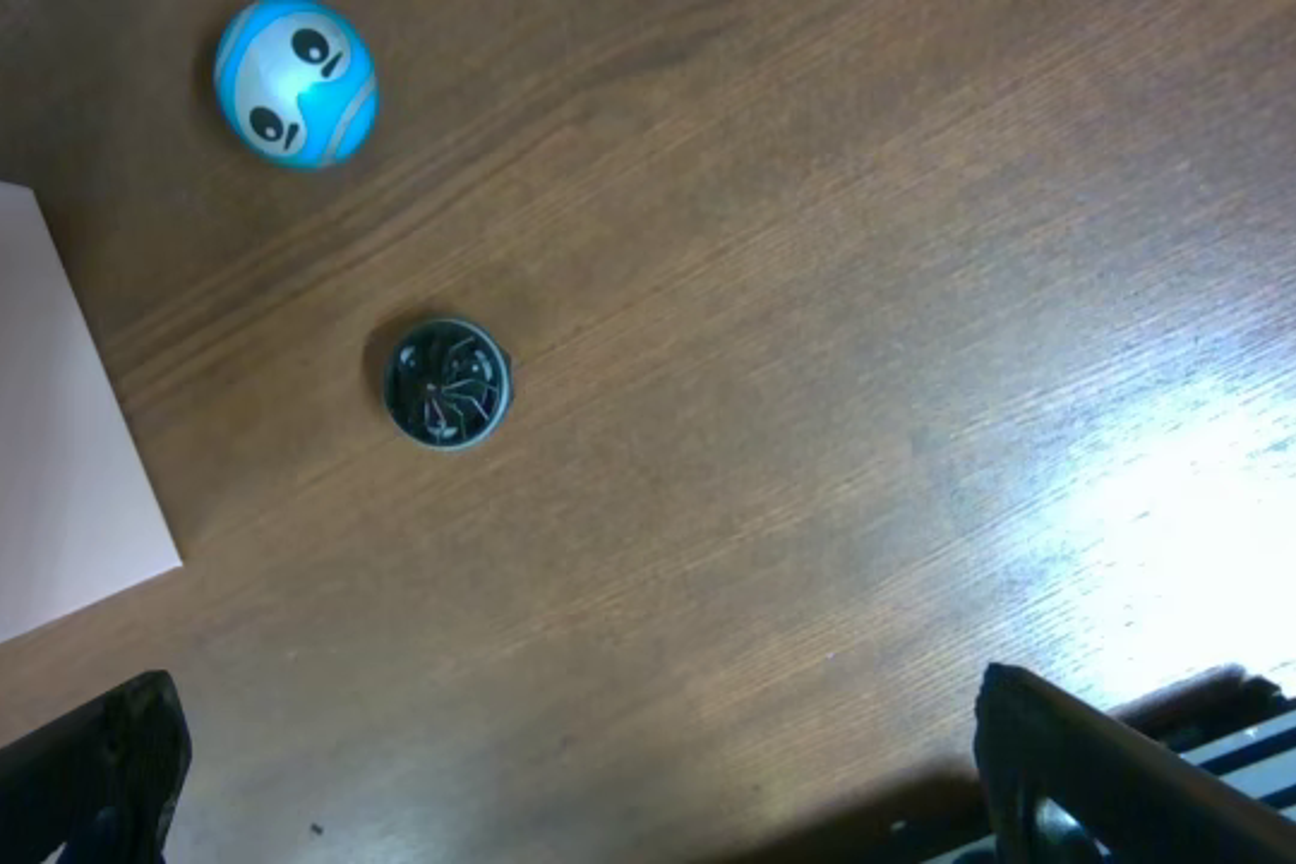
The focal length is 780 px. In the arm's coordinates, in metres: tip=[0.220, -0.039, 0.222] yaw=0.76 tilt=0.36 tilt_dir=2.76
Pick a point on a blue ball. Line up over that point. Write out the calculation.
Blue ball: pixel (296, 87)
Where the gripper would land: (650, 458)
Offset right in the image ~ -0.124 m
Offset up in the image ~ 0.136 m
Image right, in the arm's axes = (cos(yaw), sin(yaw)) = (cos(0.76), sin(0.76)) = (0.725, 0.689)
Image up, in the arm's axes = (-sin(yaw), cos(yaw)) = (-0.689, 0.725)
Move = offset right * image right + offset up * image up = -0.124 * (0.725, 0.689) + 0.136 * (-0.689, 0.725) = (-0.184, 0.013) m
Target = tip + move = (0.220, -0.039) + (-0.184, 0.013) = (0.036, -0.026) m
Distance to move = sqrt((-0.184)**2 + 0.013**2) = 0.184 m
Lined up before moving (within 0.02 m)? 0.184 >= 0.02, so no
